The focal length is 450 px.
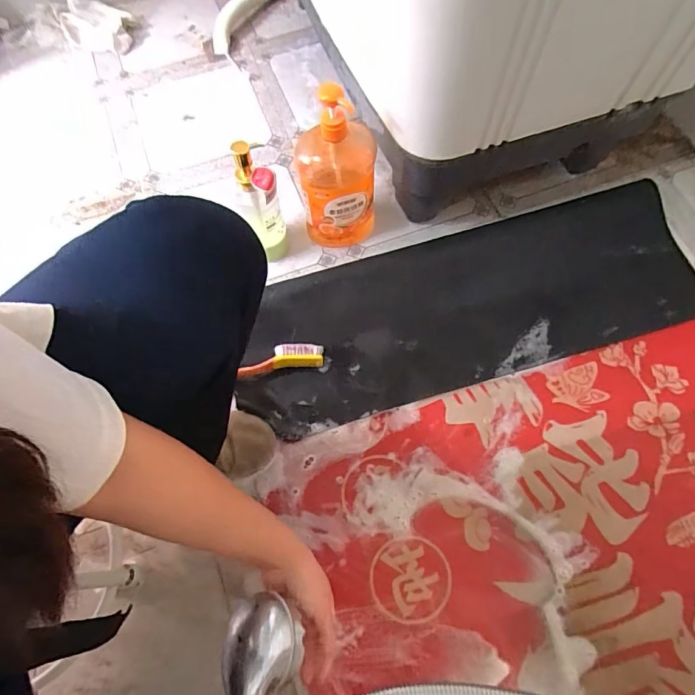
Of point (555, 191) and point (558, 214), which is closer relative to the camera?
point (558, 214)

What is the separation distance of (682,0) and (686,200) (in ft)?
1.36

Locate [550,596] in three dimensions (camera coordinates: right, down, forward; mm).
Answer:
(268, 327, 567)

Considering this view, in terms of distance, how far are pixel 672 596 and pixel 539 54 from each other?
2.318ft

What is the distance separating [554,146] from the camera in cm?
71.1

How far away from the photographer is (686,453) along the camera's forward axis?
25.25 inches

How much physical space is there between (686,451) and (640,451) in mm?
68

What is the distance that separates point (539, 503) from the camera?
615 millimetres

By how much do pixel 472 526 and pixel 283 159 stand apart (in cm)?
73.9

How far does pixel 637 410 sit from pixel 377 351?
40.7 centimetres

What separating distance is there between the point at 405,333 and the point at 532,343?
0.665ft

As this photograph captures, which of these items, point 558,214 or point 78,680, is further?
point 558,214

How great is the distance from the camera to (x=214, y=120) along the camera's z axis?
0.97 meters

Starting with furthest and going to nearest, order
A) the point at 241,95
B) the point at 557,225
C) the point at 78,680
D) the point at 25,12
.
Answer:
the point at 25,12 > the point at 241,95 > the point at 557,225 > the point at 78,680

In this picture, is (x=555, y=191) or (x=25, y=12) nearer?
(x=555, y=191)

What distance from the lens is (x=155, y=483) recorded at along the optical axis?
0.33 meters

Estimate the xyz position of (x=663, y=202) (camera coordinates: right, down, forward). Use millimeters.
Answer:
(584, -266, 825)

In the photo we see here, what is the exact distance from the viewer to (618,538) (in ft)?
1.95

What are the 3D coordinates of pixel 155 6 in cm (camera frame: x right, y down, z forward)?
(-45.5, -81.0, 111.3)

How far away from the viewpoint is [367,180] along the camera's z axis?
717 mm

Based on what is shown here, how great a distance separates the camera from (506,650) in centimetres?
54.4

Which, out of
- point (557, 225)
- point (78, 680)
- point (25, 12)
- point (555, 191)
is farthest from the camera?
point (25, 12)

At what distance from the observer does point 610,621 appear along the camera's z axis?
555 mm
